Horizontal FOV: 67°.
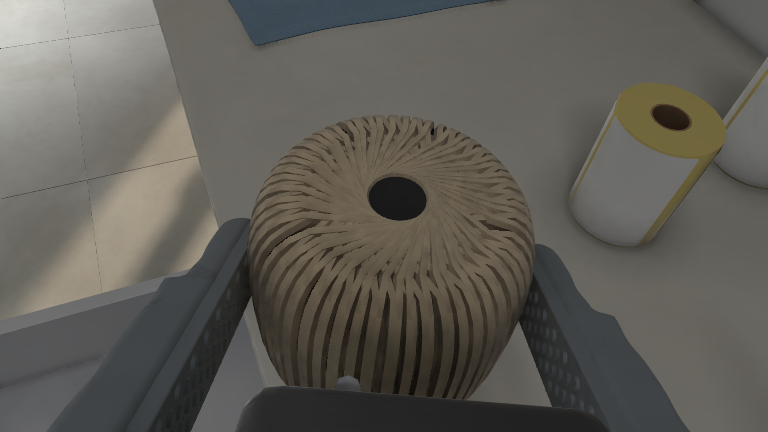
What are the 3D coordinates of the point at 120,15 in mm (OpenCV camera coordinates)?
(-946, -720, 2074)

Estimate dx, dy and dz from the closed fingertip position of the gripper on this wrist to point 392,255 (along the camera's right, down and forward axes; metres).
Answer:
(0.001, -0.003, -0.041)

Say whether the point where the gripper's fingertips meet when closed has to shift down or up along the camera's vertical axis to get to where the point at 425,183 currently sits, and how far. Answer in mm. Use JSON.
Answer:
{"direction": "up", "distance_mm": 20}

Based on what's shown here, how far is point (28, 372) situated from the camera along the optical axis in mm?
480

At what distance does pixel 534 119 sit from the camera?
1.762 ft

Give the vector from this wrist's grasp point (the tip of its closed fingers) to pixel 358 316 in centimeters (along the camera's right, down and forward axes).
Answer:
(-0.7, 0.9, -4.7)

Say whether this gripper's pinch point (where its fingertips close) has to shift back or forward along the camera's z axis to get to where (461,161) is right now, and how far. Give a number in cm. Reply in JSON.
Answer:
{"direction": "back", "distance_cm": 2.1}

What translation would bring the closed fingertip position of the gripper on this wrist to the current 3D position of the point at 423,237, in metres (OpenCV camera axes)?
(0.008, -0.007, -0.037)

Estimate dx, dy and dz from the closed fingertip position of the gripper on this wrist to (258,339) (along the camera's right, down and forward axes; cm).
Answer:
(-8.4, 6.9, 21.2)

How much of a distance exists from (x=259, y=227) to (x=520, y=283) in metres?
0.06

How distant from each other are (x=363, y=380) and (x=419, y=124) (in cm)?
6.8

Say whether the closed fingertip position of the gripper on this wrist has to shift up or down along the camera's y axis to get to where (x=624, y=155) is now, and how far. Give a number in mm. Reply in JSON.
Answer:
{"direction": "up", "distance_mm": 53}

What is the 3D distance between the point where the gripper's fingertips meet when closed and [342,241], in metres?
0.04

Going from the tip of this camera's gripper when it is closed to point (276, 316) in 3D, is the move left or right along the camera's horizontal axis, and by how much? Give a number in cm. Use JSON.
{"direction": "left", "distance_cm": 2.6}

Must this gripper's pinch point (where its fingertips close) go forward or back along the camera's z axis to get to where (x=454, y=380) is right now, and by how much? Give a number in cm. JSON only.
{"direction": "back", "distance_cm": 3.0}

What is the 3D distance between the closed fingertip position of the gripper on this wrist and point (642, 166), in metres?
0.28

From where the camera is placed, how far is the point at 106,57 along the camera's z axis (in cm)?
192.5

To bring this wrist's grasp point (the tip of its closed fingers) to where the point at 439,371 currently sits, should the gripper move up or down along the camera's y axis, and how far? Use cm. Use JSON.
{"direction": "down", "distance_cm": 2.3}

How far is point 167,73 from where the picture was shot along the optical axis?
1.90 metres

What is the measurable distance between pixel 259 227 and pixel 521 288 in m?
0.06
